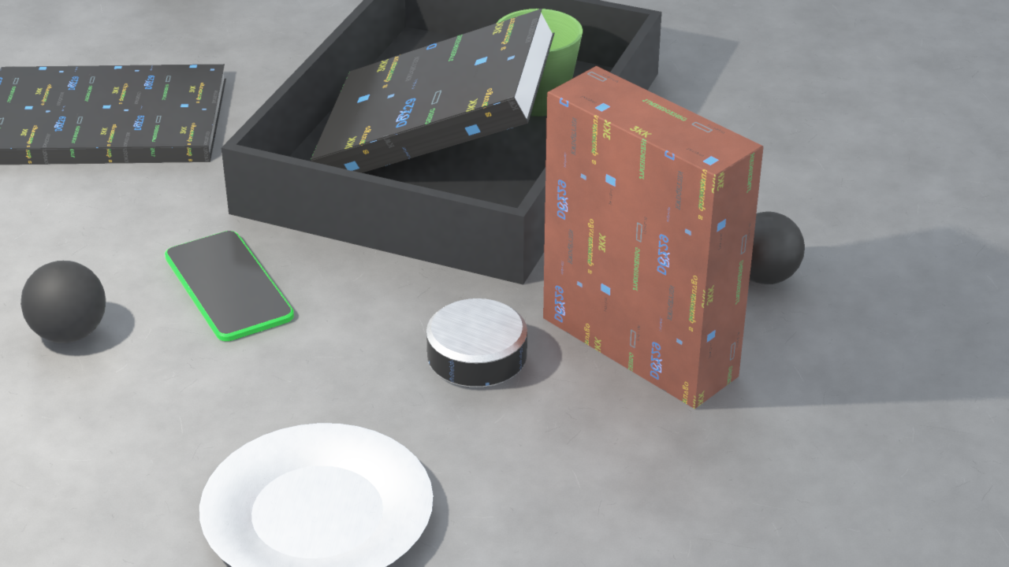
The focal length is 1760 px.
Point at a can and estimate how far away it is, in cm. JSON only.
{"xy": [477, 342], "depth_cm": 146.8}
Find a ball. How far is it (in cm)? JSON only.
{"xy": [63, 302], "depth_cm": 147.6}
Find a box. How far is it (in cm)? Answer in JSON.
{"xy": [649, 232], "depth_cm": 139.6}
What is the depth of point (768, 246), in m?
1.547
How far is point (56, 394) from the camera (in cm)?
146.8
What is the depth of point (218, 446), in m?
1.418
